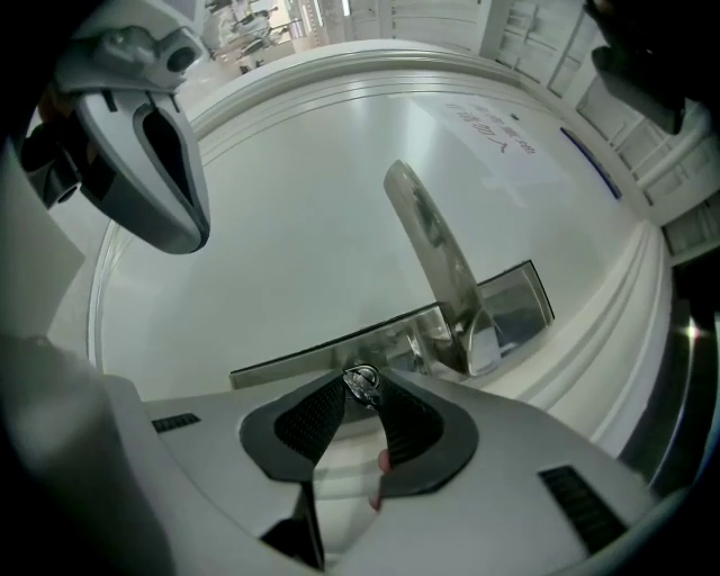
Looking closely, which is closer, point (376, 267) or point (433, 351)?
point (433, 351)

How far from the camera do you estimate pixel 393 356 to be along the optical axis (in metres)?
0.125

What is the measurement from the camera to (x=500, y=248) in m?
0.145

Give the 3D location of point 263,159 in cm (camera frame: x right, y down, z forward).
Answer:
(-16.0, -20.7, 21.6)

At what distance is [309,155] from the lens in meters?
0.203

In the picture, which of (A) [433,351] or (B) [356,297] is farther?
(B) [356,297]

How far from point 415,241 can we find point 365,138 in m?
0.219

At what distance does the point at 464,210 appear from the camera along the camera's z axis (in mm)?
158

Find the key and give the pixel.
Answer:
(360, 383)

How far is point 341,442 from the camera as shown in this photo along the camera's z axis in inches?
4.26

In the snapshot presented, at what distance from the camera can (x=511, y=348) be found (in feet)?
0.381

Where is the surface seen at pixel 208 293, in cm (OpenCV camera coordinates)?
(-18.3, 0.8, 16.3)

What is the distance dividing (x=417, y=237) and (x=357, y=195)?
11.7 cm

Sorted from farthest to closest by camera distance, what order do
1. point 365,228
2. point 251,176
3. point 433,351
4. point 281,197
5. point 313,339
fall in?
point 251,176 → point 281,197 → point 365,228 → point 313,339 → point 433,351

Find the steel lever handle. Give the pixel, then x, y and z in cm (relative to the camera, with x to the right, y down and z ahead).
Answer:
(433, 259), at (3.8, -1.4, 8.6)

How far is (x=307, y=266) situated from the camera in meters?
0.158

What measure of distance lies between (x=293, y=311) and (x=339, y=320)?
44mm

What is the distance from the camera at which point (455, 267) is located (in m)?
0.079

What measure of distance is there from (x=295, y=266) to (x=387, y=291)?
0.092 meters

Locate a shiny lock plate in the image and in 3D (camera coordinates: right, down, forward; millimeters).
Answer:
(512, 298), at (139, 11, 127)
